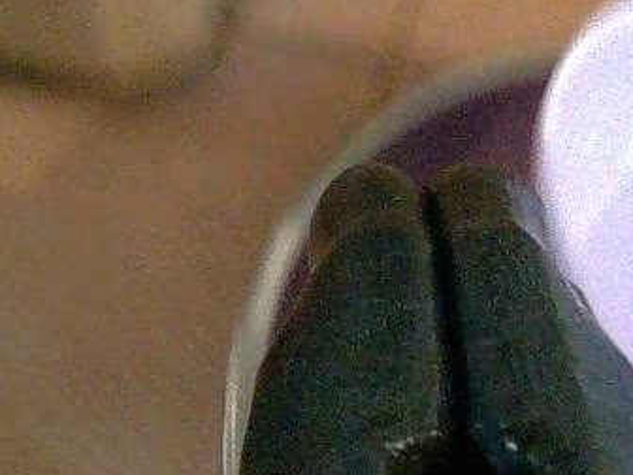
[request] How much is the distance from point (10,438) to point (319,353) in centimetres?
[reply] Approximately 11 cm.
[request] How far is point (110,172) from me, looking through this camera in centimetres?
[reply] 19 cm or so.
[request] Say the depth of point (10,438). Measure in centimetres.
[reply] Close to 15 cm.
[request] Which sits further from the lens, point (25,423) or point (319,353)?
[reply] It would be point (25,423).
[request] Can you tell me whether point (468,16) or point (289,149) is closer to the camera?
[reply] Point (289,149) is the nearer one.
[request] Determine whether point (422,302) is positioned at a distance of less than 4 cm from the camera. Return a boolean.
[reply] false
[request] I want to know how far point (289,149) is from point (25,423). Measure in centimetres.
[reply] Close to 9 cm.
